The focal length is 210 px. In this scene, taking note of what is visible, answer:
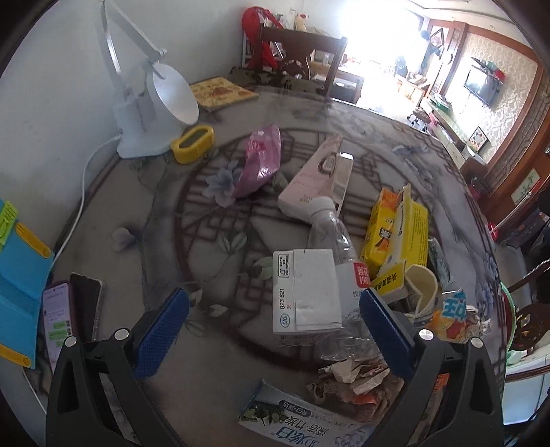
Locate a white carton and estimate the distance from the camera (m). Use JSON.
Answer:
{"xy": [304, 292], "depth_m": 0.113}

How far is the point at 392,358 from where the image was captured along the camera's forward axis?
2.69 inches

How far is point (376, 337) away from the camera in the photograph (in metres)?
0.09

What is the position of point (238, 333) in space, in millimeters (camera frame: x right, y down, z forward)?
(-38, 104, 197)

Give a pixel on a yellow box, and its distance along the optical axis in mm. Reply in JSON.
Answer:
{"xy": [395, 233], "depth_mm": 209}

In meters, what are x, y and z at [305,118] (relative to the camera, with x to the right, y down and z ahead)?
(0.071, -0.261, 0.436)

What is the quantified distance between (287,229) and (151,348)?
22.0 centimetres

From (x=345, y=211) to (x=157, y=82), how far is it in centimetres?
38.6

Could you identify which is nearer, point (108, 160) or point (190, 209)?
point (190, 209)

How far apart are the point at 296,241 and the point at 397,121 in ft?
1.91

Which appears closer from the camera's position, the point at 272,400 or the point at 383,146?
the point at 272,400

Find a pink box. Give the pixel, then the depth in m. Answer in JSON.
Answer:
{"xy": [313, 178], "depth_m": 0.269}

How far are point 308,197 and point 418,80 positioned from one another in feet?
16.11

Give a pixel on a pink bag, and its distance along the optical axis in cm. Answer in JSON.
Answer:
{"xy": [260, 161], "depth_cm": 25.5}

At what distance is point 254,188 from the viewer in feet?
0.91

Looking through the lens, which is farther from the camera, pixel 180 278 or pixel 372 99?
pixel 372 99

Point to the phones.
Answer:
[68,316]

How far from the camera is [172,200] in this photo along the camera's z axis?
0.906ft

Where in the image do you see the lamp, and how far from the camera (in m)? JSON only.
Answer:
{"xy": [151, 110], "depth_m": 0.295}

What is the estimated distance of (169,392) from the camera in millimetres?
151

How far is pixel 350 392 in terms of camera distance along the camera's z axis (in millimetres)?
129

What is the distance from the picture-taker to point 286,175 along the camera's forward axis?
0.32 metres

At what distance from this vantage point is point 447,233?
11.78 inches
